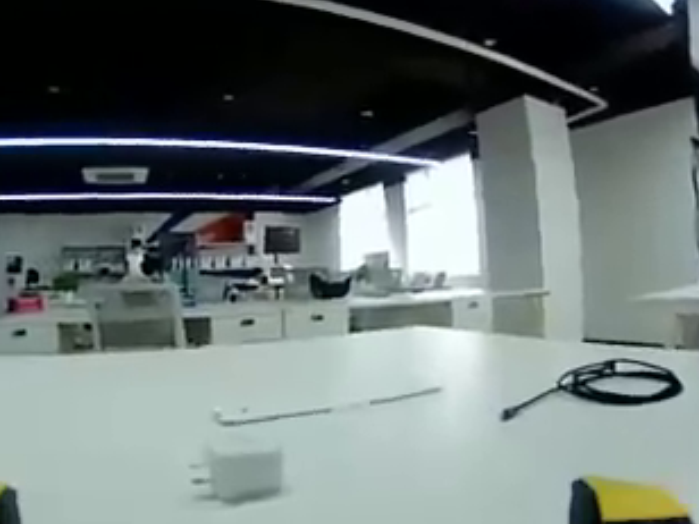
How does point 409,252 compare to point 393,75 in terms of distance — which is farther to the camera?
point 409,252

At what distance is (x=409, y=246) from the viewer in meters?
6.353

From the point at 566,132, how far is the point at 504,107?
757mm

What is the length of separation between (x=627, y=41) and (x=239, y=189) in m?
4.726

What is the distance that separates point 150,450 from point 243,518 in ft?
0.536

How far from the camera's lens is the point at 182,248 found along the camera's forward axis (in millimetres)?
5722

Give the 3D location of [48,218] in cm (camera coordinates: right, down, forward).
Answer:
(-356.4, -53.7, 488.4)

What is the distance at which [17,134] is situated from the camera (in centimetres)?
404.5

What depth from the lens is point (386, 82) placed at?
14.439 feet

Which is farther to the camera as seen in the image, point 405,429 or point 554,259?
point 554,259

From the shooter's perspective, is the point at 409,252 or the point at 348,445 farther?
the point at 409,252

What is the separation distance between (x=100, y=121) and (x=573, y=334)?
17.528 ft

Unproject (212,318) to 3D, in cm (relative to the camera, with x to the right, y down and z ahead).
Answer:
(-71.5, 29.7, 241.9)

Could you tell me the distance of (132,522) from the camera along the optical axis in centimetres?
25.3

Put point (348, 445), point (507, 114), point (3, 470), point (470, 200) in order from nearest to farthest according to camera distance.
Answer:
1. point (3, 470)
2. point (348, 445)
3. point (507, 114)
4. point (470, 200)

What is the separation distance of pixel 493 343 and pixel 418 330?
0.306 m

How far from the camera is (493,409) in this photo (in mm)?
505

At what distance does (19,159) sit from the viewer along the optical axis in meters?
4.532

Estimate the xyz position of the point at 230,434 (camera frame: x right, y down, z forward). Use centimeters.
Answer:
(-11.8, 17.5, 45.2)

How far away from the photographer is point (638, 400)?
448 millimetres

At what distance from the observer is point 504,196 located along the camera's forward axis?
4.850 m

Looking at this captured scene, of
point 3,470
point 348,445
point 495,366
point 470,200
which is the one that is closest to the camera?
point 3,470

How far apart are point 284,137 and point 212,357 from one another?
487.3cm
